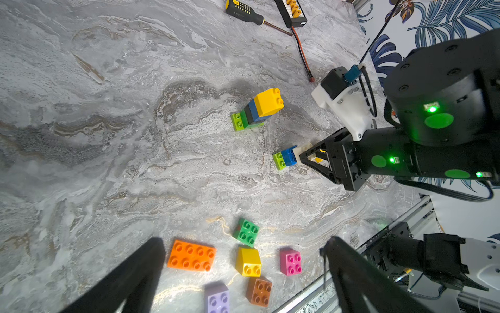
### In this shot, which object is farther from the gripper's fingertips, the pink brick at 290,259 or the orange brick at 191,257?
the pink brick

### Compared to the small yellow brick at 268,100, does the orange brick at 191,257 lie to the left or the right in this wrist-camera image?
left

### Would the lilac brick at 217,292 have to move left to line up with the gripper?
nope

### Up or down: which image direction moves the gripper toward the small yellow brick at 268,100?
up

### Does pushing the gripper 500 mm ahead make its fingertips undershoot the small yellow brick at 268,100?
nope

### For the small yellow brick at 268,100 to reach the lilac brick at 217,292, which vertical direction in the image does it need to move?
down

